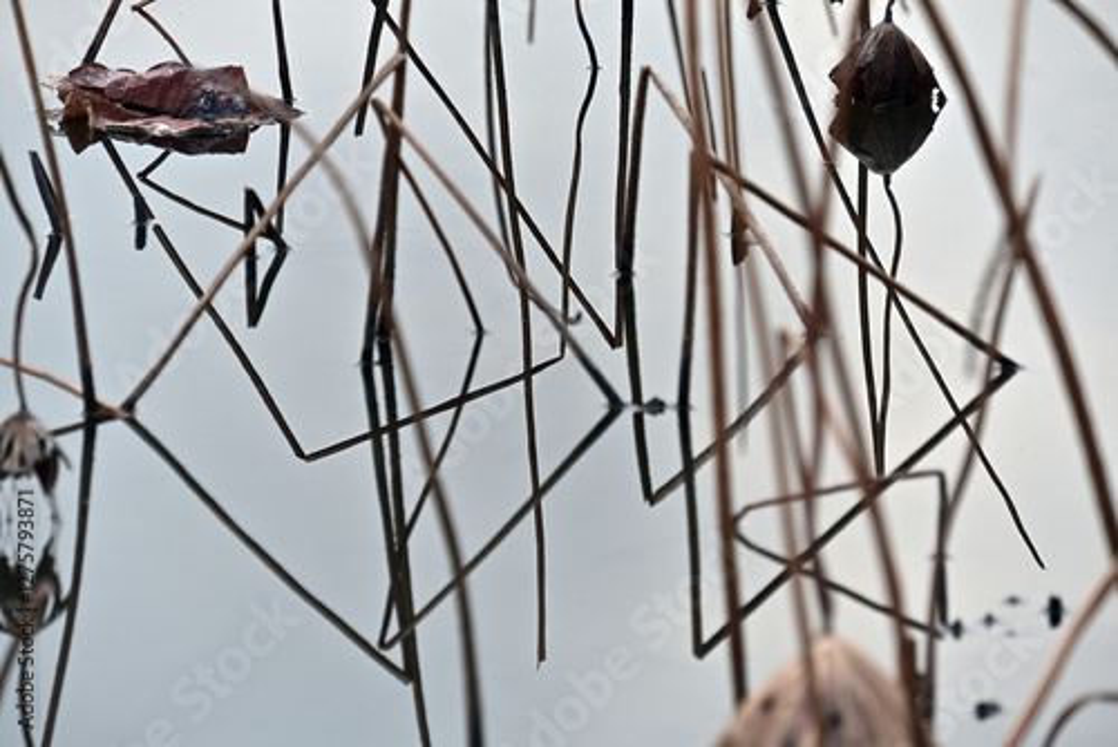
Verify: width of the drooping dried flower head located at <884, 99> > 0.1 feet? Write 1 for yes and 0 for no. 1
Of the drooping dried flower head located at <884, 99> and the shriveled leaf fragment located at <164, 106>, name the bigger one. shriveled leaf fragment
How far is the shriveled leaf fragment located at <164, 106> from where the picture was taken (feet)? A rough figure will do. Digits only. 6
